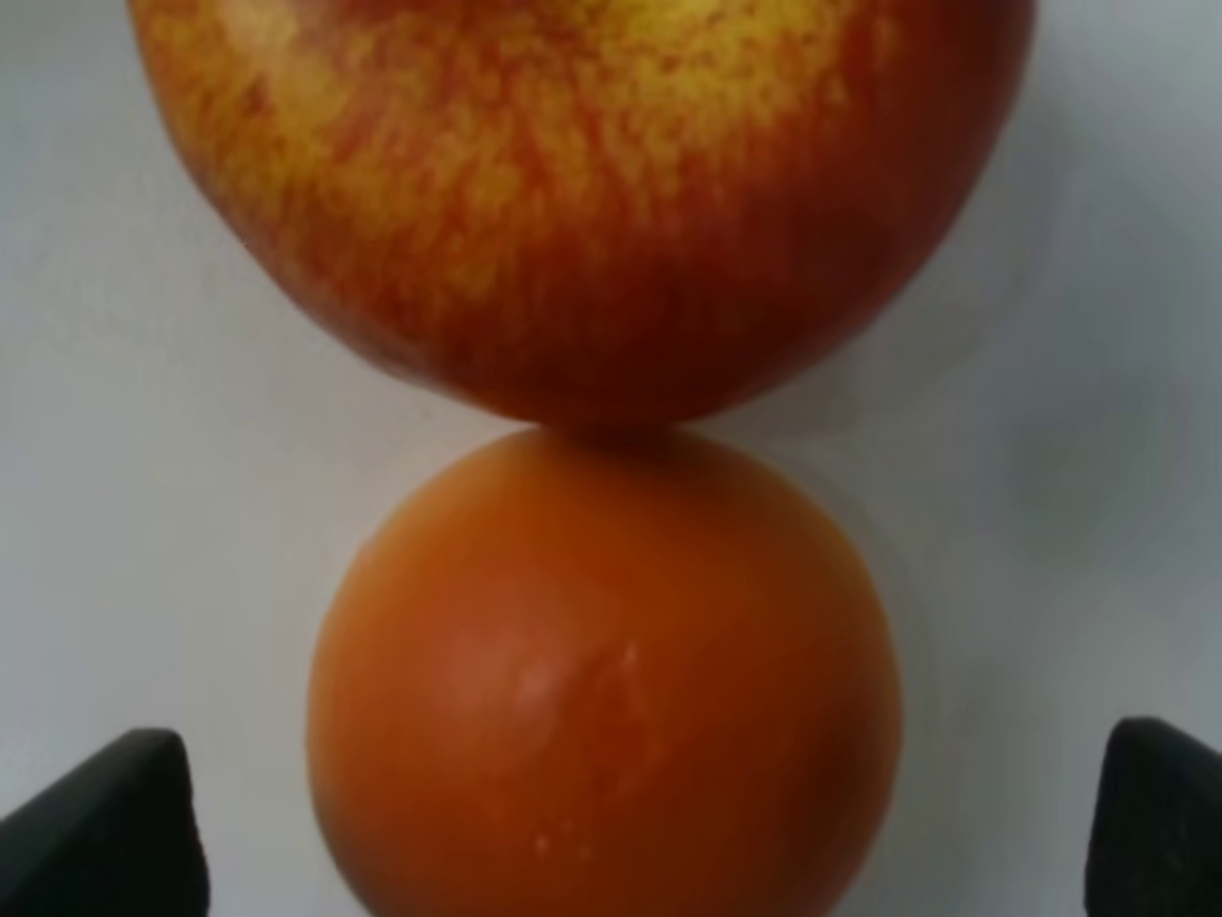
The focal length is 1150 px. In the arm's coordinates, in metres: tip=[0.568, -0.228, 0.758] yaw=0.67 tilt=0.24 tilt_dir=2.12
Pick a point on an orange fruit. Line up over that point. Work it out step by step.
Orange fruit: pixel (608, 688)
Where the gripper would land: (652, 762)
Offset right in the image ~ -0.004 m
Offset up in the image ~ 0.014 m
Image right, in the arm's axes = (cos(yaw), sin(yaw)) = (cos(0.67), sin(0.67)) = (0.784, 0.621)
Image up, in the arm's axes = (-sin(yaw), cos(yaw)) = (-0.621, 0.784)
Move = offset right * image right + offset up * image up = -0.004 * (0.784, 0.621) + 0.014 * (-0.621, 0.784) = (-0.012, 0.008) m
Goal = tip + move = (0.568, -0.228) + (-0.012, 0.008) = (0.556, -0.220) m
Distance to move = sqrt((-0.012)**2 + 0.008**2) = 0.014 m
Lined up before moving (within 0.02 m)? 0.014 < 0.02, so yes
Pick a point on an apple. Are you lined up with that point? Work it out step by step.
Apple: pixel (581, 191)
Where the gripper would land: (652, 762)
Offset right in the image ~ -0.007 m
Offset up in the image ~ 0.055 m
Image right, in the arm's axes = (cos(yaw), sin(yaw)) = (cos(0.67), sin(0.67)) = (0.784, 0.621)
Image up, in the arm's axes = (-sin(yaw), cos(yaw)) = (-0.621, 0.784)
Move = offset right * image right + offset up * image up = -0.007 * (0.784, 0.621) + 0.055 * (-0.621, 0.784) = (-0.040, 0.039) m
Goal = tip + move = (0.568, -0.228) + (-0.040, 0.039) = (0.528, -0.189) m
Distance to move = sqrt((-0.040)**2 + 0.039**2) = 0.056 m
Lined up (within 0.02 m)? 0.056 >= 0.02, so no
